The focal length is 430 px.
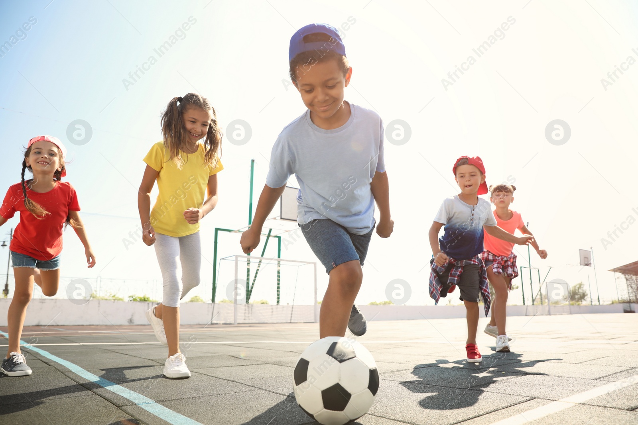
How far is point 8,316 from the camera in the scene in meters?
3.13

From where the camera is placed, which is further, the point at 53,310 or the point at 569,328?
the point at 53,310

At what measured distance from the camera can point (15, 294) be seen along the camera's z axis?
3.08 m

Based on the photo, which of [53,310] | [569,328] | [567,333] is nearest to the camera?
[567,333]

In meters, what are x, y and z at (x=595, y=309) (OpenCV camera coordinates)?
(20.15, 7.05, 31.20)

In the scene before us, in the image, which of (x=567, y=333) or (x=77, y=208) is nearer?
(x=77, y=208)

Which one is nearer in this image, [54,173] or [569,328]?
[54,173]

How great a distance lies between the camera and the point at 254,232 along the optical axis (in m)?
2.31

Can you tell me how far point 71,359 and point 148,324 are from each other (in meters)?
9.55

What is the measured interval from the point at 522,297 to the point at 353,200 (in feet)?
85.4

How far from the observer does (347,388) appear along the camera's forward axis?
63.5 inches

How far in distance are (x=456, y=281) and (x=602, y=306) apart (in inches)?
1393

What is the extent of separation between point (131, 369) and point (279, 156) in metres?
1.93

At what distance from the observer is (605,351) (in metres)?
3.88

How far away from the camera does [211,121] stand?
3254 millimetres

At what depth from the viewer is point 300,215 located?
2445 mm

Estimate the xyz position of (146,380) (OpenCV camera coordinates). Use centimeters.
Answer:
(-103, 100, 256)

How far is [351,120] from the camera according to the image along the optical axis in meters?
2.31

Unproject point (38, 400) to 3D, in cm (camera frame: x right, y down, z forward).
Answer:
(-132, 88, 201)

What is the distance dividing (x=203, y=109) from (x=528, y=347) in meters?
3.98

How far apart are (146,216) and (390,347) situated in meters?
3.07

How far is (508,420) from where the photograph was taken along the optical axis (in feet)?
5.24

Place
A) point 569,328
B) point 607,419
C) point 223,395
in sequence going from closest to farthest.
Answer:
point 607,419
point 223,395
point 569,328
